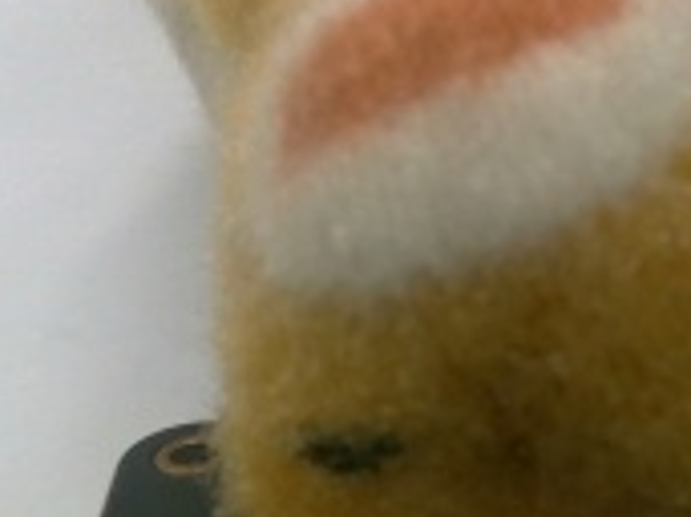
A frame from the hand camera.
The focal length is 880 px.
Euclidean distance the spot at column 62, row 280 to the spot at column 200, row 151 (centimeters) = 3.6
Euclidean distance the spot at column 147, row 30 to the spot at column 26, row 490 (centimeters) = 9.5
Euclidean distance the spot at column 58, row 14 to the spot at column 94, row 341 (centimeters) = 7.2
the spot at column 147, row 357 vs the spot at column 58, row 14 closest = spot at column 147, row 357
camera range to the spot at column 200, row 151 (centimeters) = 18.6
the spot at column 62, row 280 depth estimate (centimeters) = 18.1
distant one of the spot at column 147, row 30, the spot at column 26, row 490 = spot at column 147, row 30
